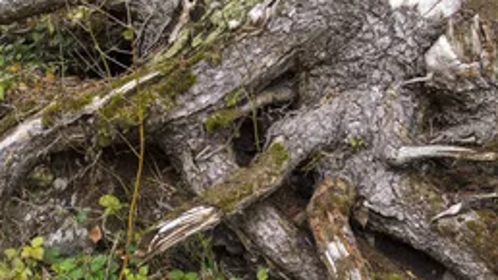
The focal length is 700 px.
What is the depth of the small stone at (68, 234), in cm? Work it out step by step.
Endpoints: (43, 241), (93, 241)
True size ≈ 30.4 cm
Size in pixels = 93 − 43 = 50 px
Distance = focal length × true size / size in pixels = 700 × 30.4 / 50 = 425.6 cm
